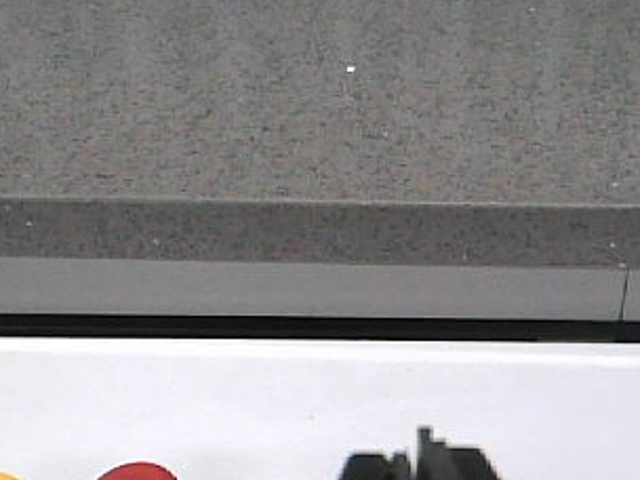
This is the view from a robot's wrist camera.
Q1. I'd like the distance from the camera to point (411, 447).
A1. It's roughly 525 mm from the lens.

Q2. I'd like the distance from the camera to point (76, 401).
A2. It's roughly 575 mm from the lens.

Q3. I'd like the distance from the camera to point (371, 146).
A3. It's roughly 583 mm from the lens.

